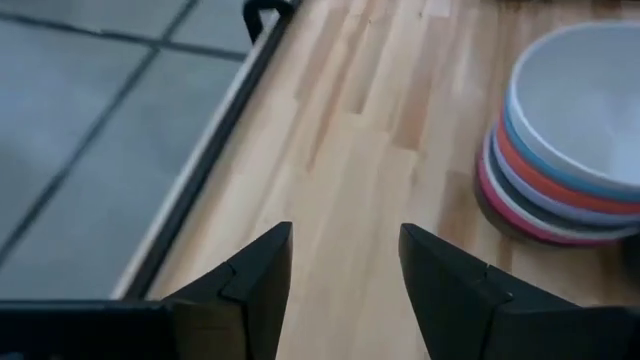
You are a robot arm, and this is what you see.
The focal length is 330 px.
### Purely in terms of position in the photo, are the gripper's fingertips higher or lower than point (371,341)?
higher

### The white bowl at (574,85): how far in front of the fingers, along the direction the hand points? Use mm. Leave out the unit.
193

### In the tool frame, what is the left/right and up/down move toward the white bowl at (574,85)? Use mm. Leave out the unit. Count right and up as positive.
(207, 40)

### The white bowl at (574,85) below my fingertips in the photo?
no

